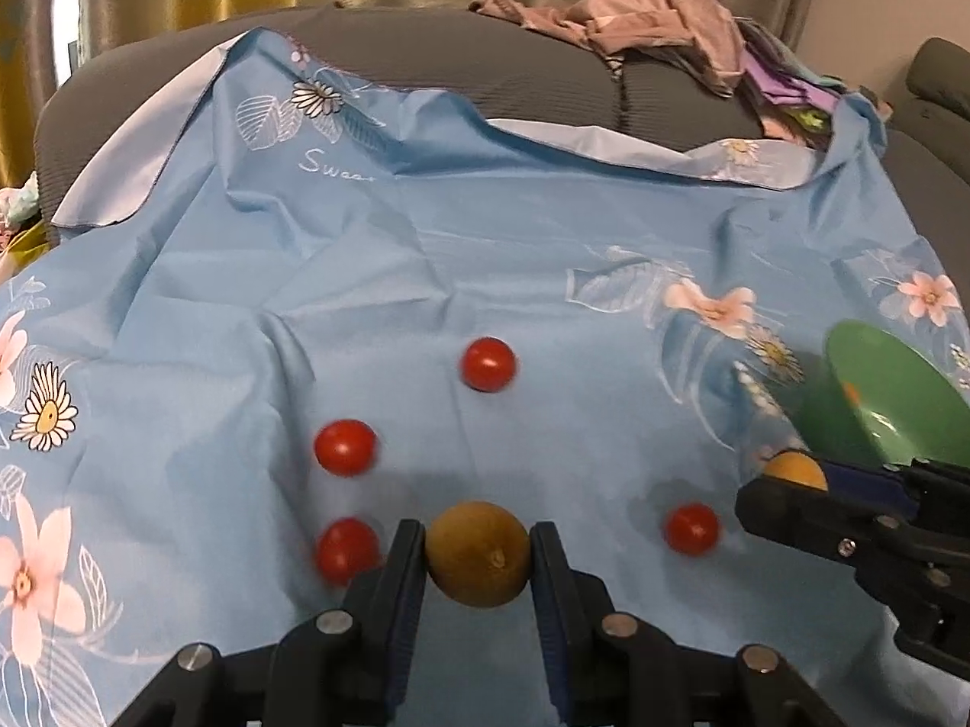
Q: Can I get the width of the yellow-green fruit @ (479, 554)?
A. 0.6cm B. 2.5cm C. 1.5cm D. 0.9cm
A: B. 2.5cm
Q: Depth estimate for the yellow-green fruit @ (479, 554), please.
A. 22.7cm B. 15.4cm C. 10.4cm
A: C. 10.4cm
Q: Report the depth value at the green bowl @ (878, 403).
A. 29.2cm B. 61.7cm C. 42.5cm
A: A. 29.2cm
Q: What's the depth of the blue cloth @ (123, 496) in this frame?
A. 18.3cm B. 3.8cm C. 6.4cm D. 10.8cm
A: A. 18.3cm
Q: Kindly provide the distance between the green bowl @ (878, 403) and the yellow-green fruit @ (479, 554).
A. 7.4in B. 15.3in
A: B. 15.3in
